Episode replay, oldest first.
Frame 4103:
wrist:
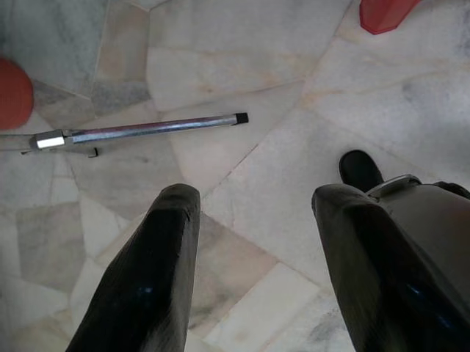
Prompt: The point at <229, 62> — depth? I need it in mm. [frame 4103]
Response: 643 mm

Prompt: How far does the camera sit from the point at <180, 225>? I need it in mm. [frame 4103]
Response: 69 mm

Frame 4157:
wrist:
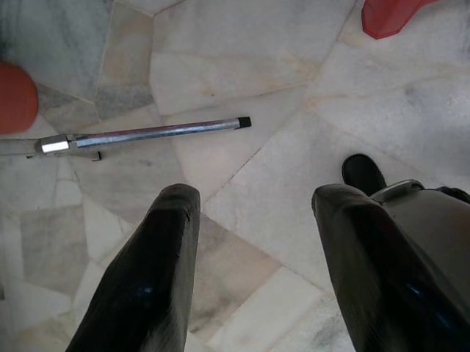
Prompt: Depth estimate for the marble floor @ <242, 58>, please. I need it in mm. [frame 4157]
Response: 638 mm

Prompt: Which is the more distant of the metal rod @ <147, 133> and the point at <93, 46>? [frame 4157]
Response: the point at <93, 46>

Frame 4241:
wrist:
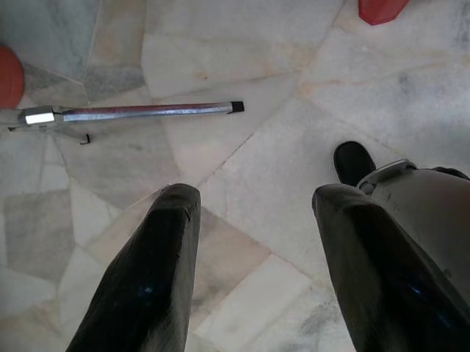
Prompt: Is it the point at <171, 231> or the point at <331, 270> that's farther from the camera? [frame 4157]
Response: the point at <331, 270>

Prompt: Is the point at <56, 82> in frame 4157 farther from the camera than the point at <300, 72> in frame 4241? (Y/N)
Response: Y

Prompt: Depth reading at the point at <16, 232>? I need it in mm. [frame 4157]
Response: 904 mm

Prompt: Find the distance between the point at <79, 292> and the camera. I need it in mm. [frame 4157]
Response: 863 mm

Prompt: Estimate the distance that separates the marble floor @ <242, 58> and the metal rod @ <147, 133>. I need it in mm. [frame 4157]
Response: 276 mm

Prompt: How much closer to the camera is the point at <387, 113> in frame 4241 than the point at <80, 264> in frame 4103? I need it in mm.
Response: 256 mm

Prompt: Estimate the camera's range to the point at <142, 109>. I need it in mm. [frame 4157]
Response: 713 mm

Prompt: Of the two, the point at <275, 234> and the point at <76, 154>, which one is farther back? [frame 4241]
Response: the point at <76, 154>

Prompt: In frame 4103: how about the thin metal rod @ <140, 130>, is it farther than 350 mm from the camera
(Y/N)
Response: Y

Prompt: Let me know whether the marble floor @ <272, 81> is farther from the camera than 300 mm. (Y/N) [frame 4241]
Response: Y

